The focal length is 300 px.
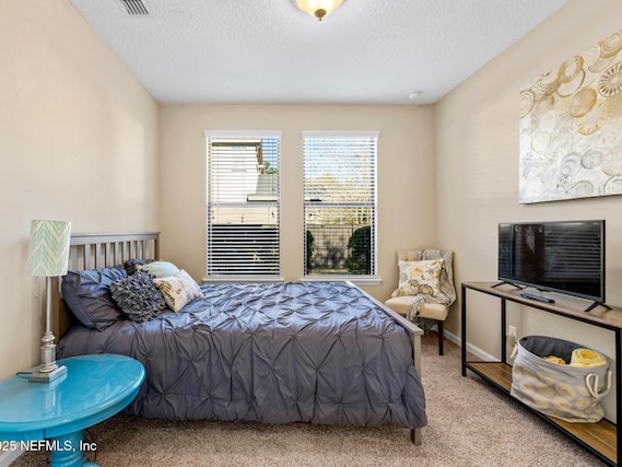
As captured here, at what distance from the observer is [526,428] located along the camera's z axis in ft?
6.13

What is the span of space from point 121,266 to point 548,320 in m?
3.54

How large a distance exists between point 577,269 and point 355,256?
2.42 metres

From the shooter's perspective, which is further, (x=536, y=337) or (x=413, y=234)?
(x=413, y=234)

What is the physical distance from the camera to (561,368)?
1.73 metres

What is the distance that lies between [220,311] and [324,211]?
2.05 meters

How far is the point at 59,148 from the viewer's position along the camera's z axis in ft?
6.89

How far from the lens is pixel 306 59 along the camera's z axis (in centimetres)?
279

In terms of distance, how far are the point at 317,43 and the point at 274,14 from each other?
45cm

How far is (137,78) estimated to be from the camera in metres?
3.19

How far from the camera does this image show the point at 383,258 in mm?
3850

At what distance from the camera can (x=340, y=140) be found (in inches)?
153

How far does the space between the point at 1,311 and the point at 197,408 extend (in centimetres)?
115

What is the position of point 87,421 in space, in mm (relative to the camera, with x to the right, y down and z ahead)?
(-917, 777, 1300)

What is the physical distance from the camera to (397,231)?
12.6ft

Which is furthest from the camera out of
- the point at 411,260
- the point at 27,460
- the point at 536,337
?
the point at 411,260

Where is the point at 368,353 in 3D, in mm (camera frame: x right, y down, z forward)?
(345, 708, 1768)

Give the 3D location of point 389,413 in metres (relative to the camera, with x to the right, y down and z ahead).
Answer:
(0.46, 1.03, 1.72)

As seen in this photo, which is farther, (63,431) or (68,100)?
(68,100)

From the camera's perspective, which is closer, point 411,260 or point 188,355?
point 188,355

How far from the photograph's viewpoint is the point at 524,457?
163 centimetres

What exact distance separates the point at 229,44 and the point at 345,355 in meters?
2.60

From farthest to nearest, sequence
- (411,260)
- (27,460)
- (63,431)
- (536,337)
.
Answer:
(411,260), (536,337), (27,460), (63,431)
